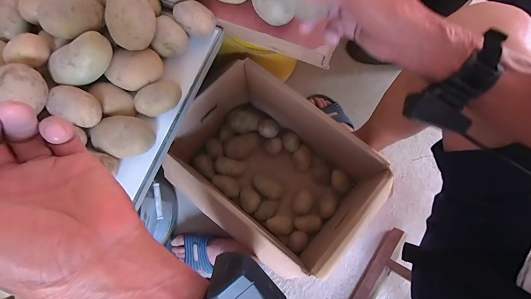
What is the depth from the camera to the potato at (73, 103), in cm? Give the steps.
Edges: (48, 93), (102, 116)
Actual size parallel to the image plane ≈ 7.9 cm
Size in pixels = sqrt((102 - 48)^2 + (116 - 93)^2) = 59 px
Focal length ≈ 280 px
Depth = focal length * actual size / size in pixels = 280 * 7.9 / 59 = 37.5 cm
